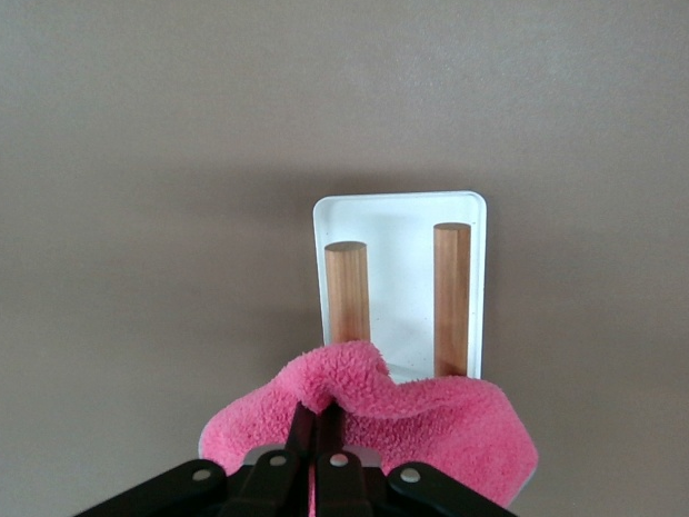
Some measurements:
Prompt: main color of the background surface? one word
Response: Beige

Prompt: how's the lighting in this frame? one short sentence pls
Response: It's somewhat dim, with soft shadows on the surface.

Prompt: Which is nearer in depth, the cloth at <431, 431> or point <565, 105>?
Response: cloth at <431, 431>

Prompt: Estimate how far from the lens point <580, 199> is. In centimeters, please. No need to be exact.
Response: 26

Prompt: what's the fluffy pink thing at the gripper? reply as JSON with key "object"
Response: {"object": "cloth"}

